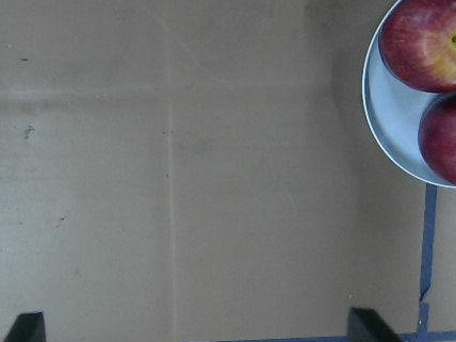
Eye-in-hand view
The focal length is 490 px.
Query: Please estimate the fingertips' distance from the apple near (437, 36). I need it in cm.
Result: Roughly 30 cm.
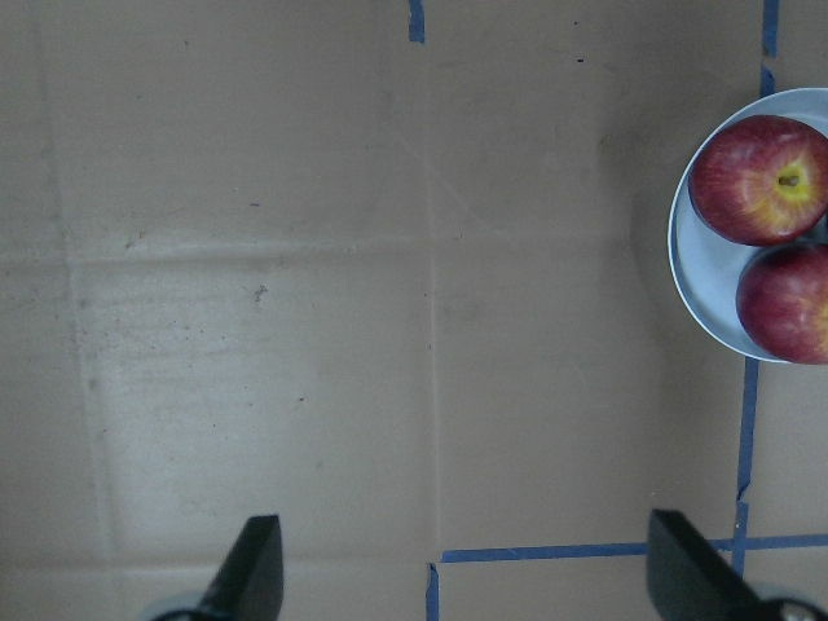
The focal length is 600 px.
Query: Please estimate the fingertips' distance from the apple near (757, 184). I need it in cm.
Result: Roughly 29 cm.
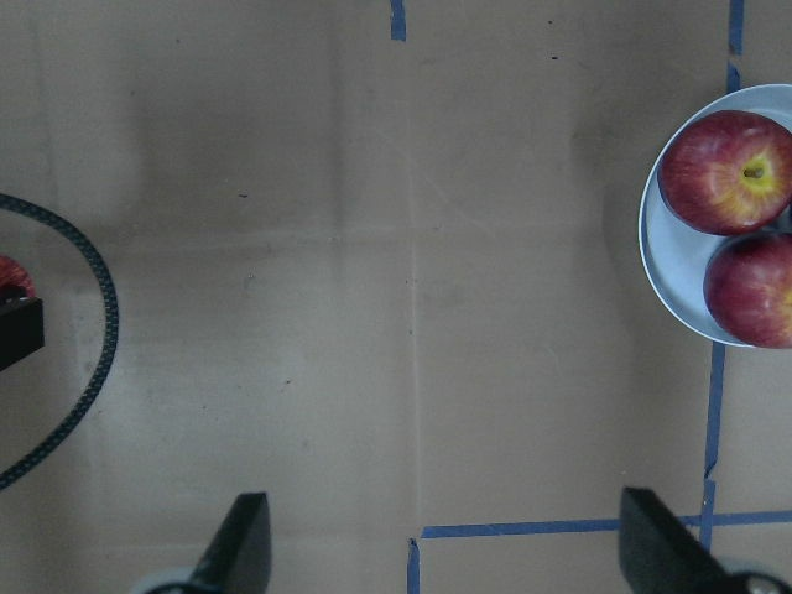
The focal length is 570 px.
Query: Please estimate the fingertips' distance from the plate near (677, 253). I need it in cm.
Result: Roughly 33 cm.
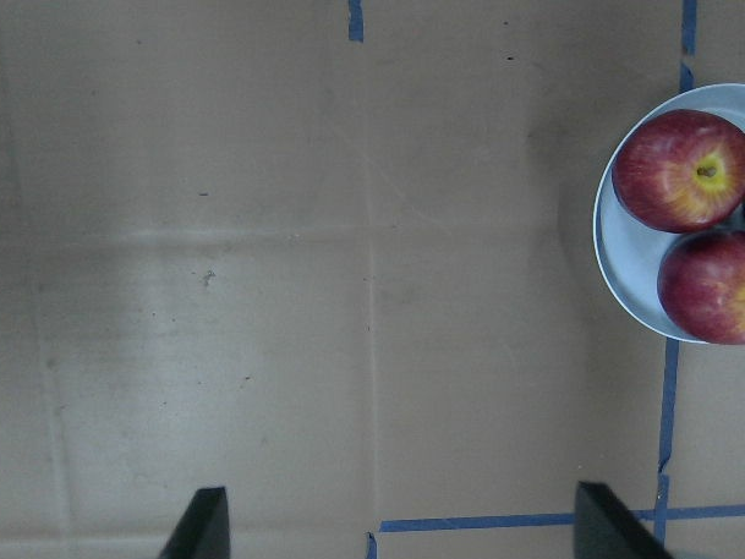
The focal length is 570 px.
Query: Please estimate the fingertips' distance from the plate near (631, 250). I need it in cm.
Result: Roughly 33 cm.
